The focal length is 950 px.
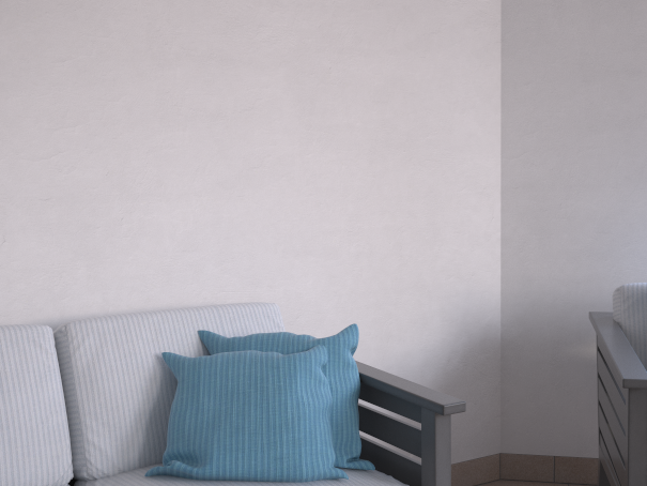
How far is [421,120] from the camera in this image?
10.6ft

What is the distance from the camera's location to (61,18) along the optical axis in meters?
2.47

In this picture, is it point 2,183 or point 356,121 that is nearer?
point 2,183

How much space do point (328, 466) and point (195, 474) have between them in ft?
1.02

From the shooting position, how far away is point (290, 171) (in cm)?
293

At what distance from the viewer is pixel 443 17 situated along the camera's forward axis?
3.26m

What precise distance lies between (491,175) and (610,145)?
42cm

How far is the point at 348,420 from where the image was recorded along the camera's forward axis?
2352 mm

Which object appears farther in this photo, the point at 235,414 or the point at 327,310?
the point at 327,310

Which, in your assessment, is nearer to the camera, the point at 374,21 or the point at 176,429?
the point at 176,429

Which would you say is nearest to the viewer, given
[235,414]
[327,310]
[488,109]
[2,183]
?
[235,414]

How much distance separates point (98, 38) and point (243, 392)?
3.41 feet

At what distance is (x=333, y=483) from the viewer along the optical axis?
2218 millimetres

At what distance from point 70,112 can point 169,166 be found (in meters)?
0.33

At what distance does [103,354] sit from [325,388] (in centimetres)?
56

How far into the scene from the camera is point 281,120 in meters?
2.90

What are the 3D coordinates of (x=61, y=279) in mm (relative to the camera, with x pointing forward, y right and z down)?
(2514, -705, 100)

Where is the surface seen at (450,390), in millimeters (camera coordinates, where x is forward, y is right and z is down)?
(3371, 443, 514)

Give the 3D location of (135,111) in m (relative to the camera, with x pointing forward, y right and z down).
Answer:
(2.61, -0.53, -0.37)

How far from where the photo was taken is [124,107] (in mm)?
2592

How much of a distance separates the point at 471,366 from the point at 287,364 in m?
1.27

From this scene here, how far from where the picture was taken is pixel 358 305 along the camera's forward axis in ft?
10.2

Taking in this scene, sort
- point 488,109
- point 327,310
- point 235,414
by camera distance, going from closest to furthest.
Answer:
point 235,414 → point 327,310 → point 488,109
